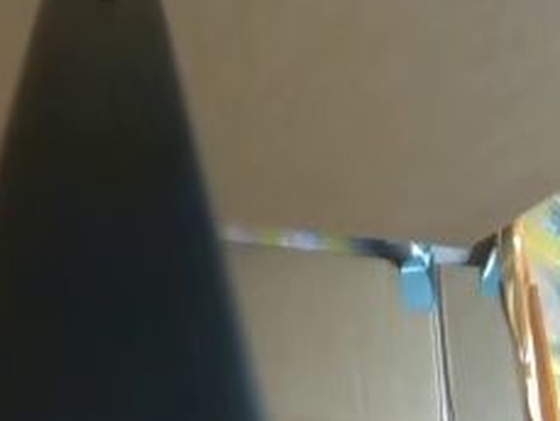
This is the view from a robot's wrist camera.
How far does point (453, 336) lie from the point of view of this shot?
I'd say 112.1 cm.
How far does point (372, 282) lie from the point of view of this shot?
I'd say 110.2 cm.
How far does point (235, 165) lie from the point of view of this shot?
I'd say 84.3 cm.
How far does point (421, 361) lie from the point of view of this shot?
I'd say 109.3 cm.
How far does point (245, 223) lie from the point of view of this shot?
I'd say 101.8 cm.
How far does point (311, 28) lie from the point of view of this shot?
I'd say 61.3 cm.
